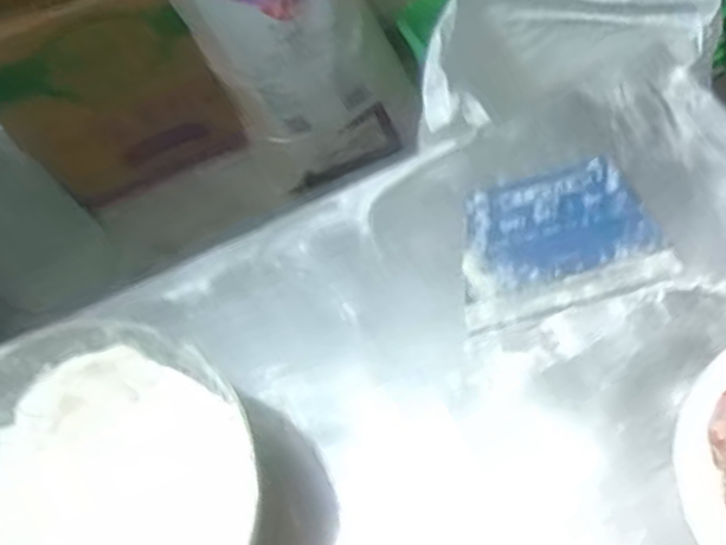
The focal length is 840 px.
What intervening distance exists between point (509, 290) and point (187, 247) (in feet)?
4.269

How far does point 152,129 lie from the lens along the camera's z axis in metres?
1.774

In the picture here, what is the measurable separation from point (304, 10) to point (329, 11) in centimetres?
6.1

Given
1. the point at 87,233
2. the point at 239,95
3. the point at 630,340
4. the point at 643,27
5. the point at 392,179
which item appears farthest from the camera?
the point at 87,233

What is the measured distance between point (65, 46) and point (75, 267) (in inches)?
16.34

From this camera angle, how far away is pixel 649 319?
1.953 ft

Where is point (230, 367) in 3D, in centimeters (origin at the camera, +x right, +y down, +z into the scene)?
(-9.2, 6.9, 66.5)

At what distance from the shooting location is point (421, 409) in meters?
0.619

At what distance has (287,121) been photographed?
1530 mm

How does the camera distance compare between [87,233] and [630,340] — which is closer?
[630,340]

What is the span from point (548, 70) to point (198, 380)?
60.4 cm

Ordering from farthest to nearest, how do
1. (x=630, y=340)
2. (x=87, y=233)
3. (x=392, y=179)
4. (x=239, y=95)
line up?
(x=87, y=233) → (x=239, y=95) → (x=392, y=179) → (x=630, y=340)

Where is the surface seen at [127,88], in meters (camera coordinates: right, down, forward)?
(-0.396, -0.328, 1.605)

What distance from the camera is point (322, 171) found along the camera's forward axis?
1.674 m

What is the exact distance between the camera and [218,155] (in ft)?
5.796

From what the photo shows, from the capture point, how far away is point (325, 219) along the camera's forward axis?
0.716 metres

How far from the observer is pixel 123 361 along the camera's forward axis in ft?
2.096

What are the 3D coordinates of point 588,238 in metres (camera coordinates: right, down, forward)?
(0.176, -0.027, 0.636)

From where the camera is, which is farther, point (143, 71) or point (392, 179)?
point (143, 71)

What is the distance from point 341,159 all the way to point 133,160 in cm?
38.5

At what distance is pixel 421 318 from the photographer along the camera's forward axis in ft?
2.192

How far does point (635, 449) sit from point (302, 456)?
23.2 centimetres

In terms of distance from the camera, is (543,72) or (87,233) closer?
(543,72)
